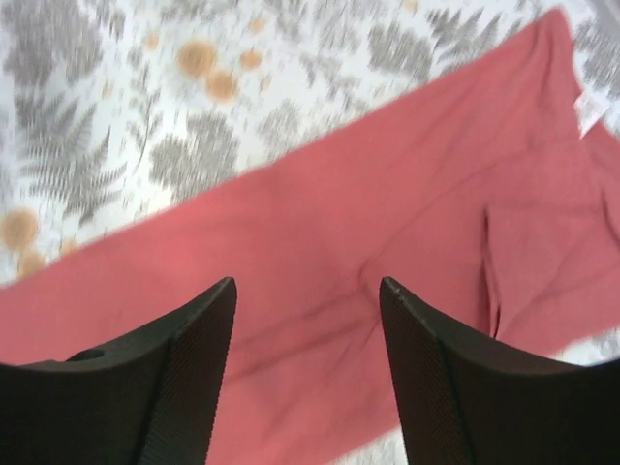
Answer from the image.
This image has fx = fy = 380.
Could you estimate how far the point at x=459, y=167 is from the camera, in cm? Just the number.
33.8
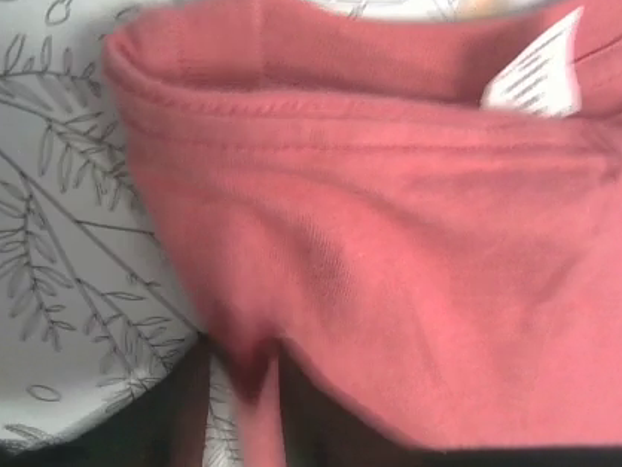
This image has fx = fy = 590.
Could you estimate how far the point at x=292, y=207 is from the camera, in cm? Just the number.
13.7
